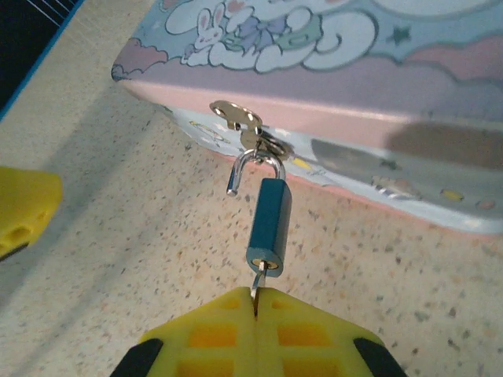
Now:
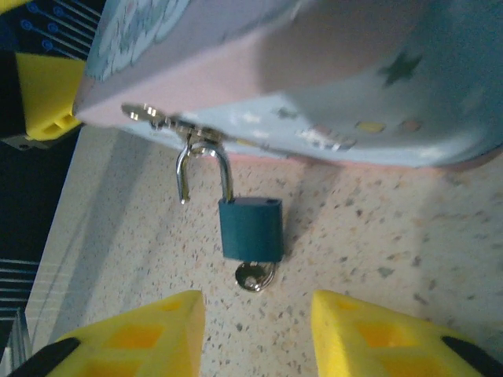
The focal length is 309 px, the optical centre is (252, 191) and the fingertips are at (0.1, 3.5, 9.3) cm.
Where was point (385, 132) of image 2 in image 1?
[462, 203]
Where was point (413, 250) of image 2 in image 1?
[449, 302]
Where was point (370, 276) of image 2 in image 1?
[406, 318]
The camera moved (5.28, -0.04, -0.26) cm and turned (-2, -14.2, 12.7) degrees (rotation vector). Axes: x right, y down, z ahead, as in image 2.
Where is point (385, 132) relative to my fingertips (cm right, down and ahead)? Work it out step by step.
Match in image 1: (462, 203)
Lens distortion: small
Without the rotation = (462, 203) rotated by (2, 14.2, -12.7) degrees = (595, 126)
Disparity in x = 595 - 385 = 210 px
Pixels from centre = 595 - 252 = 343 px
Depth = (focal length * move right - pixels from centre * move ahead) / disparity = (309 * 5.28 - 343 * (-0.26)) / 210 = (1631.52 - (-89.18)) / 210 = 1720.7 / 210 = 8.2 cm
Right of the camera = (x - centre x) * depth / focal length = (385 - 252) * 8.2 / 309 = 3.5 cm
Down from the camera = (y - centre y) * depth / focal length = (132 - 191) * 8.2 / 309 = -1.6 cm
Offset = (right, down, depth) - fingertips = (3.5, -1.6, 8.2) - (0.1, 3.5, 9.3) = (3.4, -5.1, -1.1) cm
If I closed now, would that point be between the fingertips? no
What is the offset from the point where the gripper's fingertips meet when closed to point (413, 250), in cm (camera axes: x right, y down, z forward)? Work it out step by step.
Match in image 1: (449, 302)
Lens distortion: small
Without the rotation = (449, 302) rotated by (2, 14.2, -12.7) degrees = (602, 249)
Disparity in x = 602 - 413 = 189 px
Pixels from centre = 602 - 252 = 350 px
Depth = (focal length * move right - pixels from centre * move ahead) / disparity = (309 * 5.28 - 350 * (-0.26)) / 189 = (1631.52 - (-91)) / 189 = 1722.52 / 189 = 9.1 cm
Right of the camera = (x - centre x) * depth / focal length = (413 - 252) * 9.1 / 309 = 4.7 cm
Down from the camera = (y - centre y) * depth / focal length = (250 - 191) * 9.1 / 309 = 1.7 cm
Offset = (right, down, depth) - fingertips = (4.7, 1.7, 9.1) - (0.1, 3.5, 9.3) = (4.6, -1.8, -0.2) cm
If I closed now, would that point be between the fingertips? maybe
